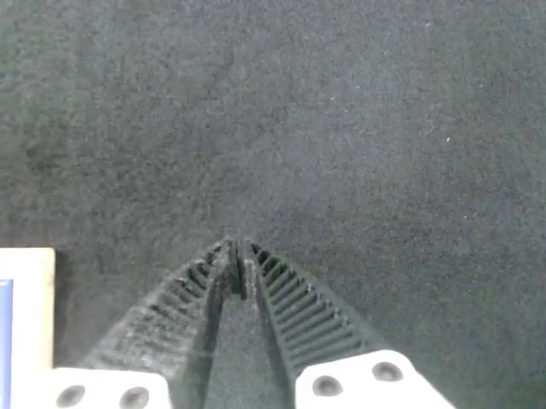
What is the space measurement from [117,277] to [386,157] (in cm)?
11.4

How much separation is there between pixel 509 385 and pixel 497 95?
0.114m

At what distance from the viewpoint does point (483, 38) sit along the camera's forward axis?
15.9 centimetres

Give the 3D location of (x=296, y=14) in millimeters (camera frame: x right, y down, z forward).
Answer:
(11, -75, 158)

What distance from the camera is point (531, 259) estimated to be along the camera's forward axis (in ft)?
0.498

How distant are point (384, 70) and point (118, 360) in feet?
0.454

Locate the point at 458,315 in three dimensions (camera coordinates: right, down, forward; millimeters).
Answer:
(73, 45, 149)

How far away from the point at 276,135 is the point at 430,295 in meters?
0.086

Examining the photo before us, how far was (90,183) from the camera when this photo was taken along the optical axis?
0.490 feet

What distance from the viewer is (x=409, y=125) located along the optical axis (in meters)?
0.155

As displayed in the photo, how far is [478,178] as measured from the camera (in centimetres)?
15.4

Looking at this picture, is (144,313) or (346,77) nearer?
(144,313)

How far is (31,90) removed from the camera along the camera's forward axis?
152 mm

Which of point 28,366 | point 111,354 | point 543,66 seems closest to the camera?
point 111,354

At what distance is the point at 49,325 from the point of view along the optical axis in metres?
0.141

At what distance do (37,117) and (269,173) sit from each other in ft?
0.303

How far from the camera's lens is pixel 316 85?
0.155m

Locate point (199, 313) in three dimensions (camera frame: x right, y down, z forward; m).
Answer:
(-0.017, 0.028, 0.094)

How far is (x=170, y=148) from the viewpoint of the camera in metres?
0.151

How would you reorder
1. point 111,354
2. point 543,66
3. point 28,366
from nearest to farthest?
point 111,354, point 28,366, point 543,66

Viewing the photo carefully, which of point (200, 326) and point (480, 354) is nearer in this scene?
point (200, 326)

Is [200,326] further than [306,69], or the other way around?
[306,69]

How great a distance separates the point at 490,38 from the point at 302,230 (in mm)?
110
